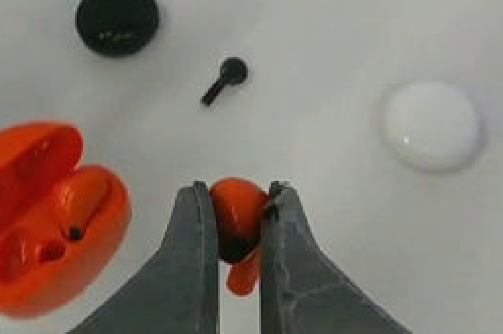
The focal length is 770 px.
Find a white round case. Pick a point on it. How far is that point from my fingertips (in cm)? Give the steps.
Where the fingertips would meet: at (246, 201), depth ~ 14.9 cm
White round case: at (433, 126), depth ~ 38.4 cm
Forward = object depth - fingertip depth = 38.4 - 14.9 = 23.5 cm
Right of the fingertips ~ 9.1 cm
Down from the fingertips ~ -1.1 cm
Total distance = sqrt(forward**2 + right**2 + down**2) = sqrt(23.5**2 + 9.1**2 + (-1.1)**2) = 25.2 cm
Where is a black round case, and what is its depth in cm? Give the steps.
Position in the image: (120, 16)
Edges: (75, 18), (160, 18)
Size in pixels = 160 - 75 = 85 px
Real size ~ 4.9 cm
Distance from the camera = focal length * real size / size in pixels = 770 * 4.9 / 85 = 44.4 cm
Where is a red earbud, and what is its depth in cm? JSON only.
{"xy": [238, 203], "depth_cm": 13.1}
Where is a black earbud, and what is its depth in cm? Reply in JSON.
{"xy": [221, 79], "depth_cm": 41.9}
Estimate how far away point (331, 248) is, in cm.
37.1
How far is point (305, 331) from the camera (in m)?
0.080
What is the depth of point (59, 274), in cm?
20.3
